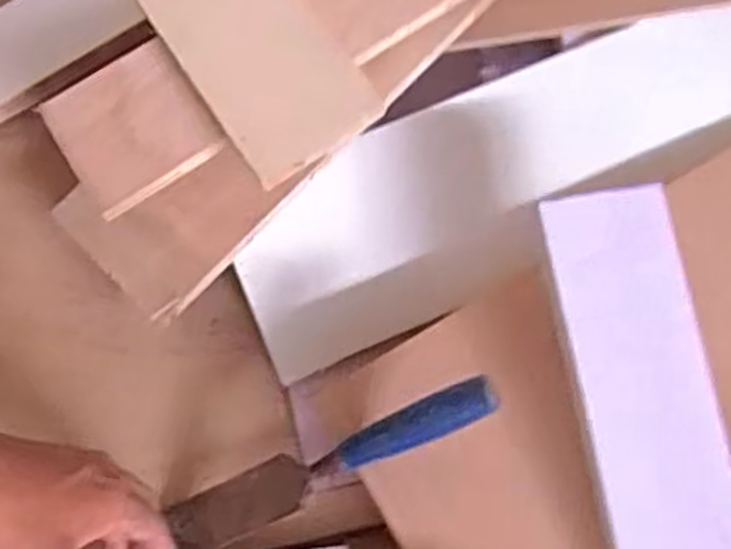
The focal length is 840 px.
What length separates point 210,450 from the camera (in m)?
0.606

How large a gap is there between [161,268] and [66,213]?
0.276ft

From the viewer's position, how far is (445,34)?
23.99 inches

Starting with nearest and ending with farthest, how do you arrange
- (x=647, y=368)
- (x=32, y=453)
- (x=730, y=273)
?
(x=32, y=453) < (x=647, y=368) < (x=730, y=273)

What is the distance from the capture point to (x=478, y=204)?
2.073 ft

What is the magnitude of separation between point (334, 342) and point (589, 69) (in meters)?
0.285

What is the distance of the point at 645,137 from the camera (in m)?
0.643

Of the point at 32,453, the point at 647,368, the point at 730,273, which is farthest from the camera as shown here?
the point at 730,273

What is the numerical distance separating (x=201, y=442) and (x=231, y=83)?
0.837 feet

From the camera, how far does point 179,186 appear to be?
59.5cm

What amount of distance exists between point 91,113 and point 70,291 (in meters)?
0.138

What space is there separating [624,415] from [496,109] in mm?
244

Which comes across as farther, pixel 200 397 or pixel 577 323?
pixel 200 397

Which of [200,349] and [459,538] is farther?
[200,349]

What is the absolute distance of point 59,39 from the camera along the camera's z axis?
0.630m

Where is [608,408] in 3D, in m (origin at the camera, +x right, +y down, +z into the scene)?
(0.146, 0.079, 0.523)

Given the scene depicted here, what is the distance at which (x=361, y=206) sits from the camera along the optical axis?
2.051 feet

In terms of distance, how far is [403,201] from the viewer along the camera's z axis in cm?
62.8

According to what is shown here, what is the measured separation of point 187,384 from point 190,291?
0.074 m

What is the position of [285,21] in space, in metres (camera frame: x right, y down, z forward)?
(-0.056, -0.175, 0.564)

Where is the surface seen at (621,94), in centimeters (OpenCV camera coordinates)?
(19.4, -13.9, 64.1)

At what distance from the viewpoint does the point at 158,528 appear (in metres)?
0.513

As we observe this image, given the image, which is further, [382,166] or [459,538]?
[382,166]
